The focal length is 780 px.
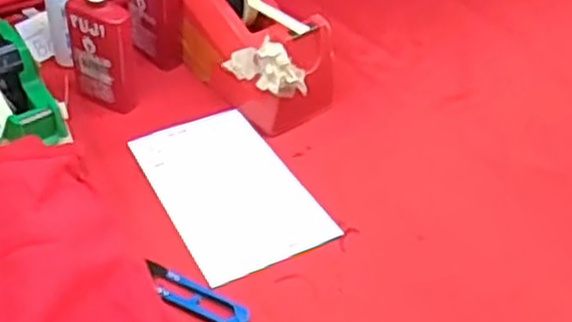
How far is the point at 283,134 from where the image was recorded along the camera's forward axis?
2.203 ft

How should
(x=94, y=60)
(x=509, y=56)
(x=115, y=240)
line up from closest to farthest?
1. (x=115, y=240)
2. (x=94, y=60)
3. (x=509, y=56)

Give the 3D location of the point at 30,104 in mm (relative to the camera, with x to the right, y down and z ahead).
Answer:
(-211, -47, 633)

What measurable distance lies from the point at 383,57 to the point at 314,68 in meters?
0.14

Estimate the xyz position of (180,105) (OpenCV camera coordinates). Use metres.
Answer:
(-0.095, -0.050, 0.693)

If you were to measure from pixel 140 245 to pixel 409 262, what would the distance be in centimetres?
19.9

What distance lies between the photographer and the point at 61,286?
43.8cm

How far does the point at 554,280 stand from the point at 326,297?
17.5cm

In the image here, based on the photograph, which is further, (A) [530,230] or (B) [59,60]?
(B) [59,60]

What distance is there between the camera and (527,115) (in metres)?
0.73

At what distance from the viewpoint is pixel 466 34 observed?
0.80m

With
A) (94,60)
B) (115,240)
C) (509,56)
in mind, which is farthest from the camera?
(509,56)

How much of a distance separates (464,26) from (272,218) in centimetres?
33.6

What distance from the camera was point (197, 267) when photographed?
0.57 meters

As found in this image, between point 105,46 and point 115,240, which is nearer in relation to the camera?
point 115,240

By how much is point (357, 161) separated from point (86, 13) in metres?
0.26

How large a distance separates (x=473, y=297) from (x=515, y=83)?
272mm

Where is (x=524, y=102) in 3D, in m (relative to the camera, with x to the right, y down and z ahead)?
(0.221, -0.055, 0.739)

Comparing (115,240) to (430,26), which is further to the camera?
(430,26)

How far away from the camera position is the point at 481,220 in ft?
2.02

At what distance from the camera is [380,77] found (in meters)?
0.74

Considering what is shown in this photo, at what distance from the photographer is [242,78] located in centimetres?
67.0

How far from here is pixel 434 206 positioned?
626mm
